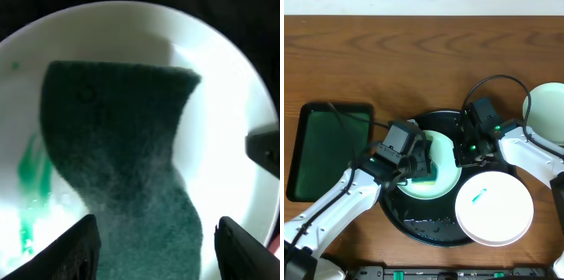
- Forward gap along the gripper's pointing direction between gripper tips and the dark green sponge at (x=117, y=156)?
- 5.6 centimeters
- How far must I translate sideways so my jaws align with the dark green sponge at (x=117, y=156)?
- 2.2 centimeters left
